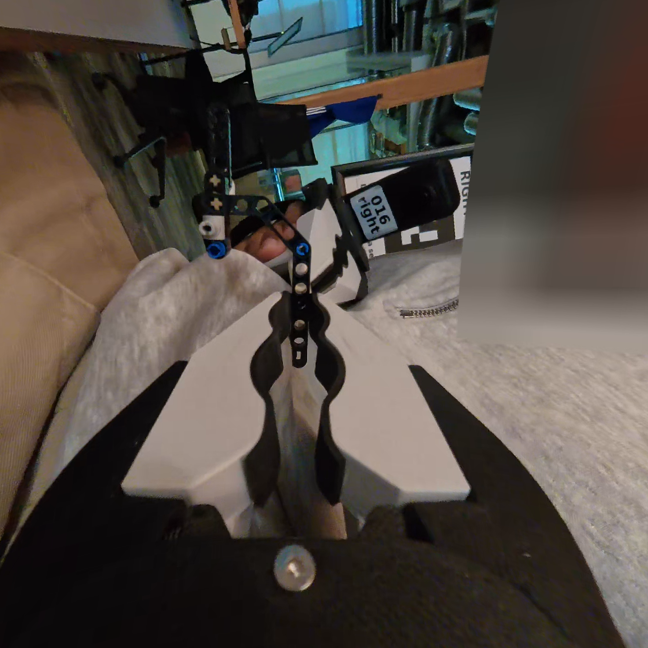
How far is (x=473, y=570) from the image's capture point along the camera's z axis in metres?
0.051

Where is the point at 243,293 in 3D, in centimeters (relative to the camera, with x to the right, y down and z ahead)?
(-4.0, -1.5, 16.6)

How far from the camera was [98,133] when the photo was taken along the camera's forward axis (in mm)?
1594

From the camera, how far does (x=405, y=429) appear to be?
0.253ft

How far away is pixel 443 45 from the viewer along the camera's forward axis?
11.454 feet

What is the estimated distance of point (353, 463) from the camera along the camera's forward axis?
0.227 feet

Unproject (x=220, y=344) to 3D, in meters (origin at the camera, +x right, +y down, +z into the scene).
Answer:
(-0.030, 0.006, 0.099)

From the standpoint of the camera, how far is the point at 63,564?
0.051 meters

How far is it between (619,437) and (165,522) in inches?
7.85

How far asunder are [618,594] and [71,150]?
1.188 ft

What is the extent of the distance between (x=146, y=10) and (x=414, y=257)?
1.031 ft

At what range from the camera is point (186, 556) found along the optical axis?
0.163 feet

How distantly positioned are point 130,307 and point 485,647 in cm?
15.3

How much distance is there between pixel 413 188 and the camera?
0.279 m

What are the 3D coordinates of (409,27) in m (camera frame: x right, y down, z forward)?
(1.023, -3.696, 4.540)

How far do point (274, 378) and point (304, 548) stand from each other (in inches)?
2.31

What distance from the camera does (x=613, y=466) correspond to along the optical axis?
0.167 meters

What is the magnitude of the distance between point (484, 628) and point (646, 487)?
0.162 meters
